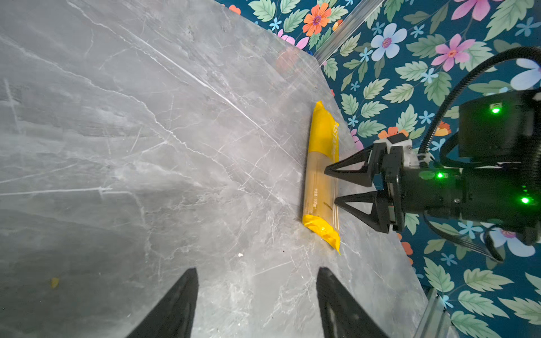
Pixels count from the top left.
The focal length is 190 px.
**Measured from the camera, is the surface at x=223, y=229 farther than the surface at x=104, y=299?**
yep

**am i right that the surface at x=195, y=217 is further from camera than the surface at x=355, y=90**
nope

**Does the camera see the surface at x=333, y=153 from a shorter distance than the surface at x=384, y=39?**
yep

